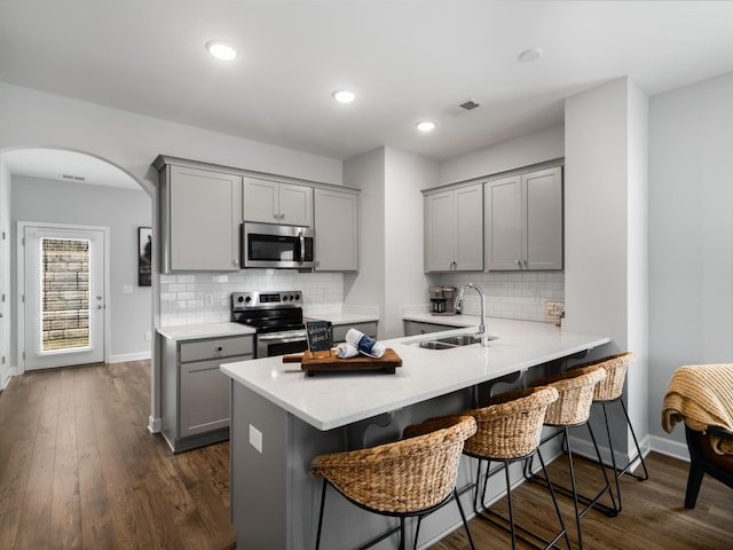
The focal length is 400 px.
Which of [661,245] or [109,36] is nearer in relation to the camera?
[109,36]

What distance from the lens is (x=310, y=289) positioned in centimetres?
452

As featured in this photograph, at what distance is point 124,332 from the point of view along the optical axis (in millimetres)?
6266

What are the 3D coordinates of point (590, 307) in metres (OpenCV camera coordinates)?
(1.67, 0.24, 2.96)

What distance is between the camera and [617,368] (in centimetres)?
230

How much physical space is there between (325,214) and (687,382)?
3261 millimetres

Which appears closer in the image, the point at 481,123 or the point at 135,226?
the point at 481,123

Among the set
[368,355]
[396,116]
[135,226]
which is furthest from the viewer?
[135,226]

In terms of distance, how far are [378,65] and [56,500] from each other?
11.1 feet

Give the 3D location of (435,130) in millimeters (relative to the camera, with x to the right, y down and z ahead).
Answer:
(659, -1377, 3758)

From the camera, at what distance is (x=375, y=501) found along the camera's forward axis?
133 cm

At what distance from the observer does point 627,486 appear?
2557 millimetres

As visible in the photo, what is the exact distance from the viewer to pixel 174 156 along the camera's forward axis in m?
3.50

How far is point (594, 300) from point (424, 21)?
2.23m

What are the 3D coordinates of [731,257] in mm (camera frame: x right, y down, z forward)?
(2479, -121, 2688)

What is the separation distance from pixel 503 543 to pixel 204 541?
1.54 metres

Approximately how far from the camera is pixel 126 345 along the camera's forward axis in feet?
20.6

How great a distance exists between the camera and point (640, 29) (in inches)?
87.6

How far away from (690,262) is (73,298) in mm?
7408

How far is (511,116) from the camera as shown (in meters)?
3.42

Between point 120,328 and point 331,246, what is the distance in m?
4.15

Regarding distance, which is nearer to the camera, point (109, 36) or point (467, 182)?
point (109, 36)

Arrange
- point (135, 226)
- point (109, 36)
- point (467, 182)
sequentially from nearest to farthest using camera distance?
1. point (109, 36)
2. point (467, 182)
3. point (135, 226)
